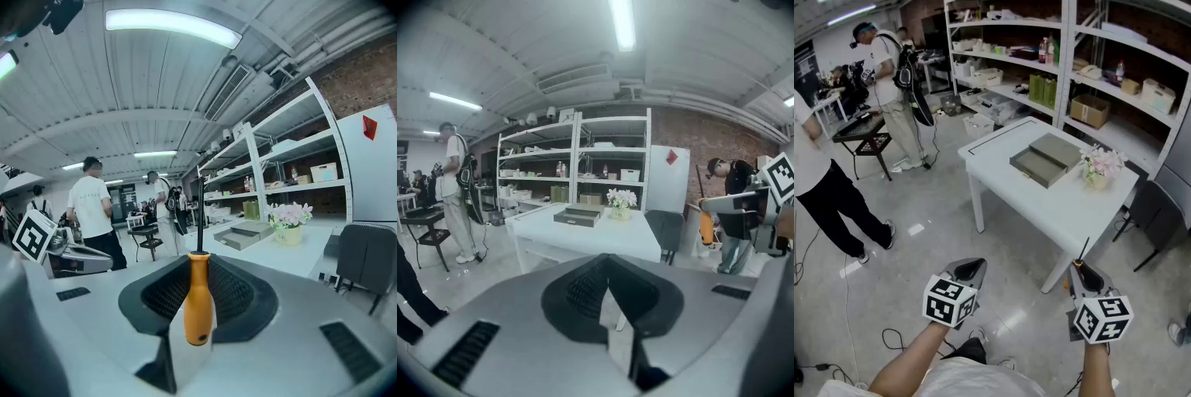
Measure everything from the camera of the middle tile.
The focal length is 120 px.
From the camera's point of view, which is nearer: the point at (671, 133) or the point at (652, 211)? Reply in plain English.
The point at (652, 211), it seems.
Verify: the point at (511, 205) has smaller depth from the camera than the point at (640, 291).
nope
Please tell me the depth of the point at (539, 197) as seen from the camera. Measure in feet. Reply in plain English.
The point at (539, 197) sits about 7.7 ft away.
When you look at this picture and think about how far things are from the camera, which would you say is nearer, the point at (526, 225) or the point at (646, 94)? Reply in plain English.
the point at (526, 225)
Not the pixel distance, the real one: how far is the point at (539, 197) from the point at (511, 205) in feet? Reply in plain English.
It's about 4.5 ft.
